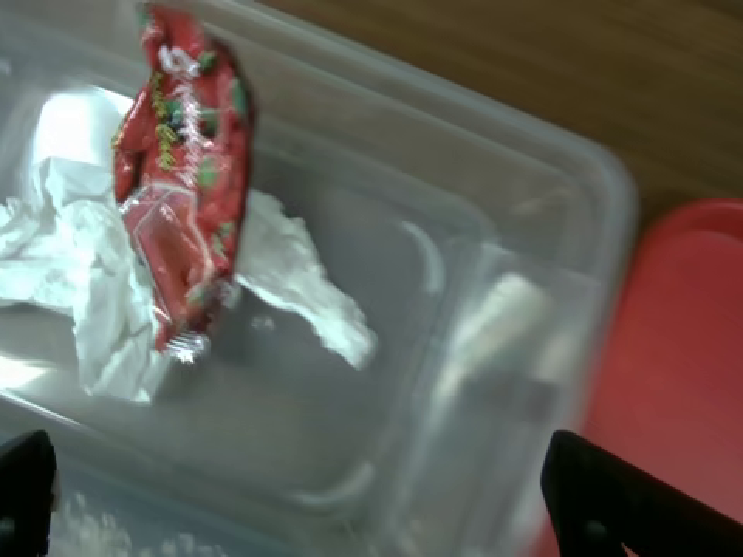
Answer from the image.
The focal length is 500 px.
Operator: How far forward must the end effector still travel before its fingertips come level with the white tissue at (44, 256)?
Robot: around 13.3 centimeters
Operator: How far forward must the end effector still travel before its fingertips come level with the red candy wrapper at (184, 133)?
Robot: around 12.3 centimeters
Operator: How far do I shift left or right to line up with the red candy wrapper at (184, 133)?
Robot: 4.4 centimeters left
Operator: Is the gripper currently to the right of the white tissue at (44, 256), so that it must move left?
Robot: yep
